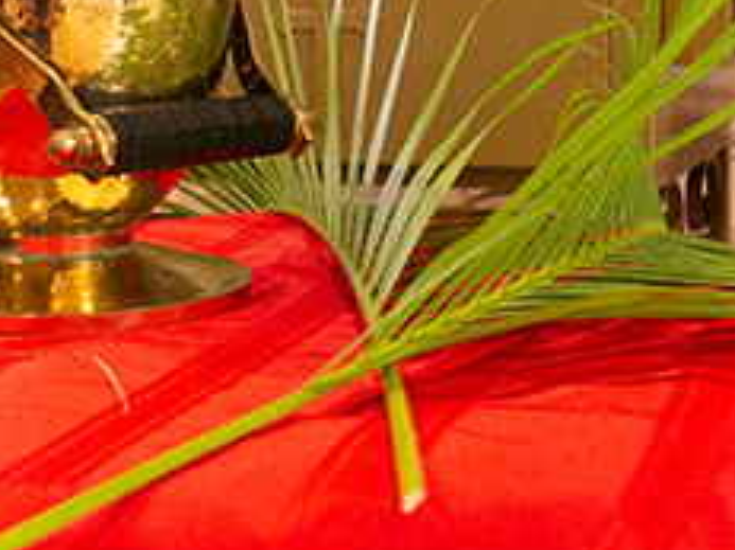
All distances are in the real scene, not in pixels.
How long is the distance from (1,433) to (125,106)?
21 centimetres

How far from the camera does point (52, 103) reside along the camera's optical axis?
2.61ft

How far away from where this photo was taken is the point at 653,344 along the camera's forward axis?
31.4 inches

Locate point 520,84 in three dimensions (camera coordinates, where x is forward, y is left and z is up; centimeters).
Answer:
(316, -27, 34)

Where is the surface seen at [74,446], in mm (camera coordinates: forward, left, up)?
(666, 111, -66)

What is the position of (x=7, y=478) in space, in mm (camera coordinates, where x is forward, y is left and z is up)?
(640, 131, -75)

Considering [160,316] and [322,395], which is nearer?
[322,395]

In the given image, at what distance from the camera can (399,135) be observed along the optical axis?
329cm

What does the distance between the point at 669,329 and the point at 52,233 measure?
0.98 feet

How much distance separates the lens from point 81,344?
2.64ft

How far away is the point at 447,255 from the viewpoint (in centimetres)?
78

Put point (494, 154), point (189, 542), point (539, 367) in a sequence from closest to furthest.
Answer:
point (189, 542)
point (539, 367)
point (494, 154)

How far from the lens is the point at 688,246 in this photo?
0.87 m

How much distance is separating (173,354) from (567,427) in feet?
0.65

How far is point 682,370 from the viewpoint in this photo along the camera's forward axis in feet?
2.47

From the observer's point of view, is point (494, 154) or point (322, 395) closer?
point (322, 395)

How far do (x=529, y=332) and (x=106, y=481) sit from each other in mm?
254

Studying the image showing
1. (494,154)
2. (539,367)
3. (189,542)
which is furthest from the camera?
(494,154)

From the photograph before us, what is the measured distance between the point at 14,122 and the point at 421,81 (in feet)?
8.24

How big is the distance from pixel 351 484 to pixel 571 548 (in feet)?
0.26

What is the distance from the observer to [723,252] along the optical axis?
0.85m

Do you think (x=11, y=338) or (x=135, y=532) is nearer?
(x=135, y=532)

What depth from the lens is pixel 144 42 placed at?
84 cm
